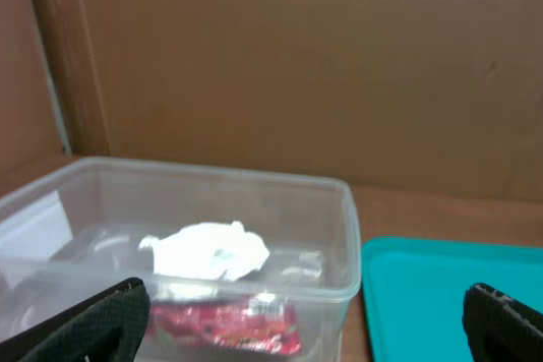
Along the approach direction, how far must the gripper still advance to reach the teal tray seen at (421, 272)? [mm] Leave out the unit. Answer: 245
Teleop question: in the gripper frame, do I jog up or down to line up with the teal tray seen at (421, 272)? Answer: down
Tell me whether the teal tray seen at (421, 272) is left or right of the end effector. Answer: right
